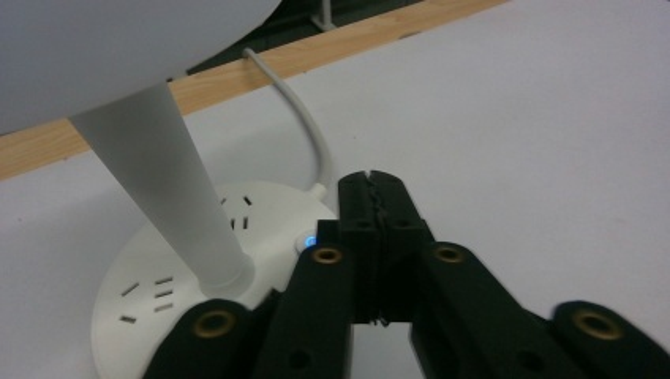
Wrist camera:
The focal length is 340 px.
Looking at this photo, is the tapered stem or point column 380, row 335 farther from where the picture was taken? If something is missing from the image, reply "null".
The farther one is point column 380, row 335.

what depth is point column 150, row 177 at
About 90 mm.

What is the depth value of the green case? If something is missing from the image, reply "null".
null

